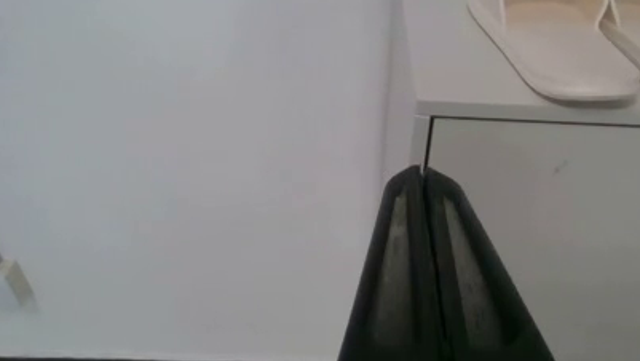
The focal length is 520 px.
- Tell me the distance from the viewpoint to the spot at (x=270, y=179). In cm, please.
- I'd estimate 61.2 cm.
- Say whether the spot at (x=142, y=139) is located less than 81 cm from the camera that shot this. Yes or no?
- Yes.
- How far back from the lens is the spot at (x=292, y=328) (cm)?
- I'd say 76.1 cm.
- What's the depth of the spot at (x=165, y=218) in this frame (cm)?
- It's 65.7 cm away.
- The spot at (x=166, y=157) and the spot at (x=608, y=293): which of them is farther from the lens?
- The spot at (x=166, y=157) is farther.
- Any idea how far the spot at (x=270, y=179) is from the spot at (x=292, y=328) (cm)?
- About 26.5 cm, straight-line.
